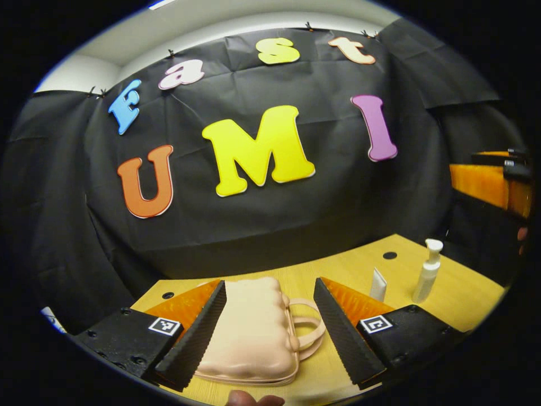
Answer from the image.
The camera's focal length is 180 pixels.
> Given the surface at <184, 306> and the surface at <411, 201>, return the one closer to the camera.
surface at <184, 306>
> What's the depth to the surface at <185, 142>, in m? Round it. Leave out the unit.
0.46
> Depth to the surface at <169, 207>, please. Measure in m. Round it. Leave out the unit.
0.50
> Which object, the surface at <185, 203> or the surface at <184, 298>, has more distance to the camera?
surface at <185, 203>
> Could you work out the distance between the surface at <411, 201> and the surface at <185, 203>, in m? Round it. Leave out the unit.
0.76
> Estimate the real-world distance between the surface at <184, 298> and the surface at <185, 142>. Measure in m. Round it. Leave out the unit.
0.49
> I'd like the distance from the camera to the surface at <387, 170>. Measure in m. Round it. Leave out the unit.
0.47
